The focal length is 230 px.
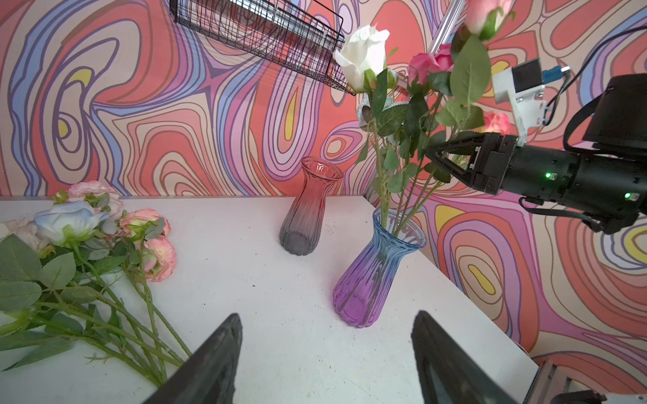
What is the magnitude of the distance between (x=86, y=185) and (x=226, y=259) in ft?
0.965

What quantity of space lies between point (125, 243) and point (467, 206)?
873 mm

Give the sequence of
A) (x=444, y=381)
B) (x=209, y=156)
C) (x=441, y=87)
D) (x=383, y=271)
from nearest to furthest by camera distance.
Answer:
(x=444, y=381), (x=441, y=87), (x=383, y=271), (x=209, y=156)

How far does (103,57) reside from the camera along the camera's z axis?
16.87 inches

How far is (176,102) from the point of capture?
0.523m

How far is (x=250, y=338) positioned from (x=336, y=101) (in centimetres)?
65.3

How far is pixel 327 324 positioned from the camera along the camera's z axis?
0.445 m

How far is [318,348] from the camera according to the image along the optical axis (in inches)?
15.84

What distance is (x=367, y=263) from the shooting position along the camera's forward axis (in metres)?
0.420

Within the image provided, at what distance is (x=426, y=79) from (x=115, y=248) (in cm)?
57.4

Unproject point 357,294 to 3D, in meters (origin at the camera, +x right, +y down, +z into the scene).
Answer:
(0.061, 0.173, 0.435)

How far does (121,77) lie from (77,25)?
0.277 feet

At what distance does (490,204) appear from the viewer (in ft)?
2.224

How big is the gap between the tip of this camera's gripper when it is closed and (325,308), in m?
0.414

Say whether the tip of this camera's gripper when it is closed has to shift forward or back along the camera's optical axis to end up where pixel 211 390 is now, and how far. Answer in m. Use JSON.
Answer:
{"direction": "back", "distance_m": 0.021}

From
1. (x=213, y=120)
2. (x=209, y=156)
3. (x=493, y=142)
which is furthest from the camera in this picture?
(x=209, y=156)

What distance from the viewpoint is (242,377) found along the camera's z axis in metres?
0.331

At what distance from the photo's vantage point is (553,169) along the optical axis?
249mm

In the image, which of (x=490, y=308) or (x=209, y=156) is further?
(x=490, y=308)

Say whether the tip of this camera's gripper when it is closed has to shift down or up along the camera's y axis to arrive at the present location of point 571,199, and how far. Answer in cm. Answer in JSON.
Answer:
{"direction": "up", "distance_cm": 4.9}

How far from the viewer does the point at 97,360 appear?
0.292 m

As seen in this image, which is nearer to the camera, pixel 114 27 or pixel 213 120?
pixel 114 27

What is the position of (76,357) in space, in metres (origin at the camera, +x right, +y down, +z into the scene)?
(-0.318, 0.190, 0.289)

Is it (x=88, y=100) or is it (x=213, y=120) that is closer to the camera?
(x=88, y=100)

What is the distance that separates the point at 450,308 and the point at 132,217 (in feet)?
2.473

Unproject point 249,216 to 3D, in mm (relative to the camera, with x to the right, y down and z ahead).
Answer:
(-212, 48, 633)

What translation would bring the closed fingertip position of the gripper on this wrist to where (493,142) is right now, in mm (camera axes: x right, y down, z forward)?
(203, -113, 179)
